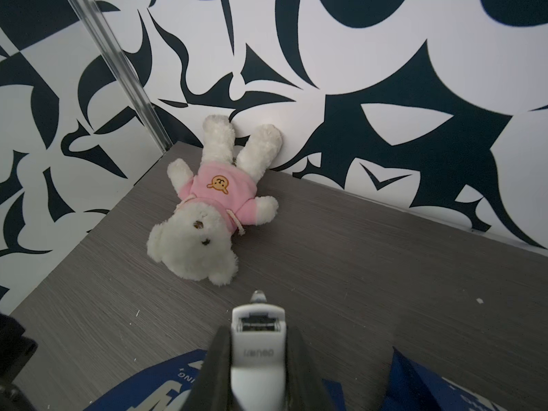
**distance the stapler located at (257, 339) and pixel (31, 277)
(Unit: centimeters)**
roughly 70.2 cm

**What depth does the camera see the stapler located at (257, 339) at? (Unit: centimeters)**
roughly 7.9 cm

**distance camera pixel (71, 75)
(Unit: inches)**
roughly 18.5 in

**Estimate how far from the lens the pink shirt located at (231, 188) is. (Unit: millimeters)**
roughly 412 mm

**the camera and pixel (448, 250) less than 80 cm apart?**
yes

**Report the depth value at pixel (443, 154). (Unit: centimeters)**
roughly 35.4 cm

